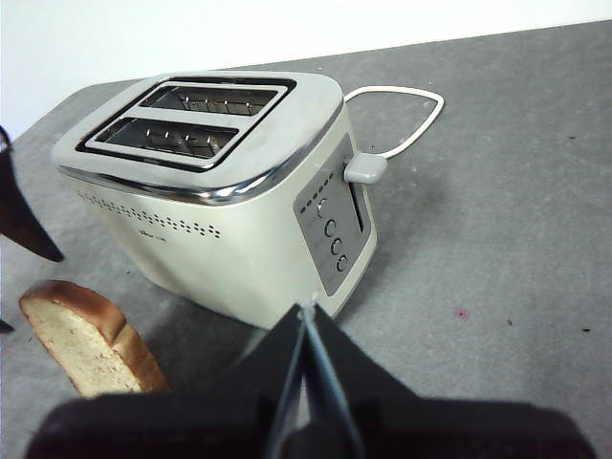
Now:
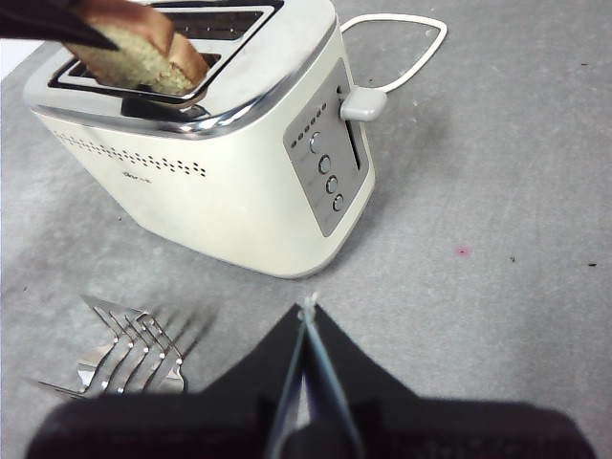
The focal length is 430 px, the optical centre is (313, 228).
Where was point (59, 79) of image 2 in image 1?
[86, 144]
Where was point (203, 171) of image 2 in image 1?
[217, 233]
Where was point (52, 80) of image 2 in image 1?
[79, 144]
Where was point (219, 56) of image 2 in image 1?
[237, 130]
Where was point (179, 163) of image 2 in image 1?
[195, 225]
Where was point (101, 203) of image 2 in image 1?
[111, 256]
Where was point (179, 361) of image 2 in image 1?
hidden
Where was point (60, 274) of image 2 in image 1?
hidden
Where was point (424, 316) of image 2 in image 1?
[424, 377]
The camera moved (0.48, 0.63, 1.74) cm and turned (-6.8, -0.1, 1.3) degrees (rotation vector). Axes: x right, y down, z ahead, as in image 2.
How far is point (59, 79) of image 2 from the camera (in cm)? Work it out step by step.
Same point in image 1: (86, 144)
Lens distortion: small
Without the rotation = (86, 144) rotated by (6.8, 0.1, -1.3) degrees = (78, 95)
Disparity in x = 78 − 59 = 19 px
Pixels from centre = 78 − 313 = -235 px
Depth = (focal length × move right − pixels from centre × move ahead) / disparity = (430 × 0.48 − (-235) × 1.74) / 19 = (206.4 − (-408.9)) / 19 = 615.3 / 19 = 32.4 cm
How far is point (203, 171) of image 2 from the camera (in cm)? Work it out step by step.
Same point in image 1: (217, 233)
Lens distortion: small
Without the rotation = (217, 233) rotated by (6.8, 0.1, -1.3) degrees = (217, 184)
Disparity in x = 217 − 203 = 14 px
Pixels from centre = 217 − 313 = -96 px
Depth = (focal length × move right − pixels from centre × move ahead) / disparity = (430 × 0.48 − (-96) × 1.74) / 14 = (206.4 − (-167.04)) / 14 = 373.44 / 14 = 26.7 cm
